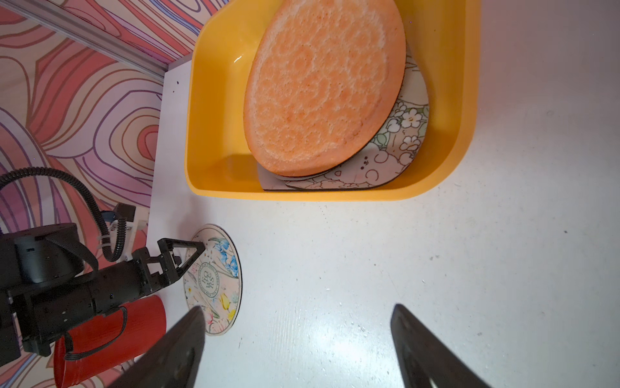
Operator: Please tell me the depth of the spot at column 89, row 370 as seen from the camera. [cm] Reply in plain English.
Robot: The spot at column 89, row 370 lies at roughly 37.8 cm from the camera.
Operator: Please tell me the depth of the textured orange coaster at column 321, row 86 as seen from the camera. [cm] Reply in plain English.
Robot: The textured orange coaster at column 321, row 86 lies at roughly 24.9 cm from the camera.
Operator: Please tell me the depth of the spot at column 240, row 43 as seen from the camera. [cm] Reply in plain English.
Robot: The spot at column 240, row 43 lies at roughly 35.5 cm from the camera.
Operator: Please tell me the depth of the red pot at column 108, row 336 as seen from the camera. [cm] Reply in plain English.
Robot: The red pot at column 108, row 336 lies at roughly 40.2 cm from the camera.
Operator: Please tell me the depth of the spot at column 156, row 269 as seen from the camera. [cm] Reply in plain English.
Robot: The spot at column 156, row 269 lies at roughly 34.2 cm from the camera.
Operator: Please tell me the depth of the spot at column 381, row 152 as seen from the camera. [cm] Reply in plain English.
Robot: The spot at column 381, row 152 lies at roughly 21.6 cm from the camera.
